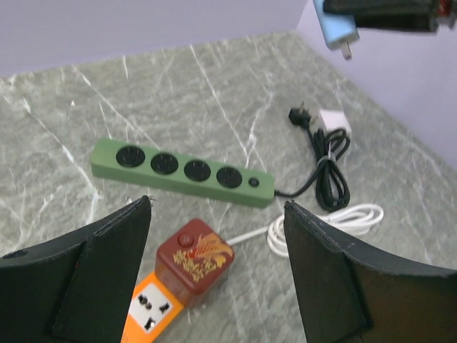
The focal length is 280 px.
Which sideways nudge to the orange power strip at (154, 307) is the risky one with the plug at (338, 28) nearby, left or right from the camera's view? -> right
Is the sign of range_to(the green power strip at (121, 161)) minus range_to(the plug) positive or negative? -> positive
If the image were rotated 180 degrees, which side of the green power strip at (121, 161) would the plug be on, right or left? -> left
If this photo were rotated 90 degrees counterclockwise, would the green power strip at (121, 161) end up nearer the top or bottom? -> bottom
